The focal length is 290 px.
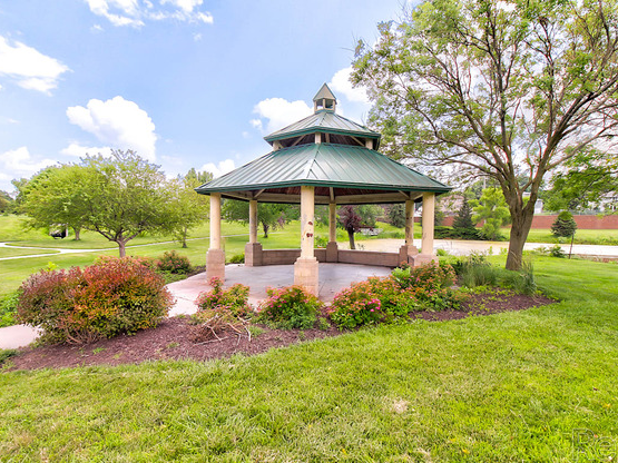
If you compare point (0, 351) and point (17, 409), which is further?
point (0, 351)

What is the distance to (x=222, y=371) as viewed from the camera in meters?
3.97

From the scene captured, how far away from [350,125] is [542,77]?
584cm

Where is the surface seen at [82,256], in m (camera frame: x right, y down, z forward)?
(-15.89, 1.75, 20.34)

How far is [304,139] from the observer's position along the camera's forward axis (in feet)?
35.1

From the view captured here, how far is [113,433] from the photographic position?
110 inches

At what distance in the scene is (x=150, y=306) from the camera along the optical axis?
18.3ft

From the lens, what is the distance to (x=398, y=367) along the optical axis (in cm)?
408

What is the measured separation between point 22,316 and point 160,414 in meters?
3.80

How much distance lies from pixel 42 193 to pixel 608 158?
75.5 feet

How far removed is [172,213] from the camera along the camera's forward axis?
1522cm

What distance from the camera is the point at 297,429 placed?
2878 mm

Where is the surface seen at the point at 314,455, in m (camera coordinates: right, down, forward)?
(0.05, 2.01, 2.56)

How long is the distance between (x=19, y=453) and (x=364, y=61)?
40.7ft

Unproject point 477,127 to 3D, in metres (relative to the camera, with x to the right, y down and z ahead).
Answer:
(6.61, -4.09, 11.09)

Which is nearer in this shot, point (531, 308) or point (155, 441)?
point (155, 441)

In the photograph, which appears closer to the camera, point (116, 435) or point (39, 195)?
point (116, 435)

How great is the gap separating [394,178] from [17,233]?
41924 mm

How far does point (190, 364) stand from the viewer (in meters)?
4.19

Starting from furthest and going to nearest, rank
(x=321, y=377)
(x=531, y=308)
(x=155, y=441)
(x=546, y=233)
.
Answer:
(x=546, y=233)
(x=531, y=308)
(x=321, y=377)
(x=155, y=441)

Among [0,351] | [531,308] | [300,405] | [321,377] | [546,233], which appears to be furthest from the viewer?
[546,233]

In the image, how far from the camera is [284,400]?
10.9 ft

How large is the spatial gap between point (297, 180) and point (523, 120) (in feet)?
35.2
